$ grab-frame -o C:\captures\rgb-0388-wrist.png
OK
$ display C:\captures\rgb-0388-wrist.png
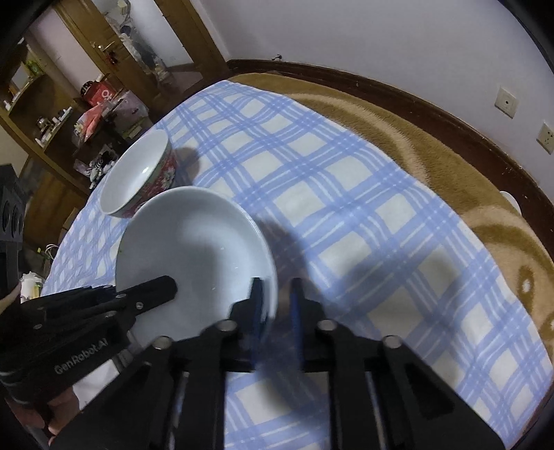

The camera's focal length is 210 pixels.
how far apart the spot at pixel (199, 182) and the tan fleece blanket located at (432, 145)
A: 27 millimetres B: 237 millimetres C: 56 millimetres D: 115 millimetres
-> B: 237 millimetres
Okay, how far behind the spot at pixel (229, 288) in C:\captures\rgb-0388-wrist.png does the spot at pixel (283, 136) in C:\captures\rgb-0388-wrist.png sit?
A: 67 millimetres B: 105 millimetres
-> A: 67 millimetres
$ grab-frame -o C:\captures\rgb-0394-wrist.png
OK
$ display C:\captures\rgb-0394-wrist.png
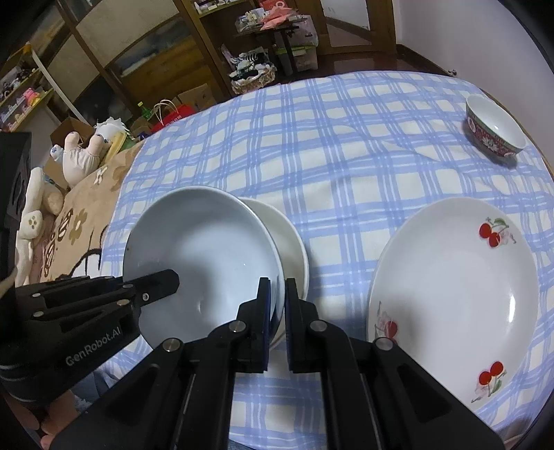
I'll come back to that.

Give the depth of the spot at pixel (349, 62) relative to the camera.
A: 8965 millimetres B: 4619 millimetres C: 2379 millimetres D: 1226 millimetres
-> D: 1226 millimetres
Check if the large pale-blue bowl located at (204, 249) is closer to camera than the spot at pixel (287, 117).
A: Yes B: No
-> A: Yes
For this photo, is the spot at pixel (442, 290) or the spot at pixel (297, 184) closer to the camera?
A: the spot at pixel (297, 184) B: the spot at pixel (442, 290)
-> B: the spot at pixel (442, 290)
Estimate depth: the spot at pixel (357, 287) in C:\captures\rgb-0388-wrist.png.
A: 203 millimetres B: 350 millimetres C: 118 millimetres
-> C: 118 millimetres
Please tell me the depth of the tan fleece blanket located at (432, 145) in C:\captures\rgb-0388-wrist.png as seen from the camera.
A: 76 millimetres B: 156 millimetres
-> B: 156 millimetres
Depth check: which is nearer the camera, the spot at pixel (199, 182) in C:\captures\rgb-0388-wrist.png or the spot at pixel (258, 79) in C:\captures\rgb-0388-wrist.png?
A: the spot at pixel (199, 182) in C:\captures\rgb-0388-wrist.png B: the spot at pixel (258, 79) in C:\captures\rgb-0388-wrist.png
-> A: the spot at pixel (199, 182) in C:\captures\rgb-0388-wrist.png
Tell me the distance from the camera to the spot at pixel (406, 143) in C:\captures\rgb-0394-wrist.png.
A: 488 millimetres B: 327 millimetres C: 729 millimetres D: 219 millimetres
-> D: 219 millimetres
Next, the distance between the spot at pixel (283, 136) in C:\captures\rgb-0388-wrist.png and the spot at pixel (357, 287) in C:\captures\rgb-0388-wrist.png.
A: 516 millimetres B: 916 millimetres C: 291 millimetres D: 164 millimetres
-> D: 164 millimetres
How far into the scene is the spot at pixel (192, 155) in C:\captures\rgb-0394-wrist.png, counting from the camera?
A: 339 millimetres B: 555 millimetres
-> A: 339 millimetres
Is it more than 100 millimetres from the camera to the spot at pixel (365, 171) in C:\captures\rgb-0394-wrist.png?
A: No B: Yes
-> B: Yes
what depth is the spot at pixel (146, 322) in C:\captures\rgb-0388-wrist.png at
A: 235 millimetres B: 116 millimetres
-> B: 116 millimetres
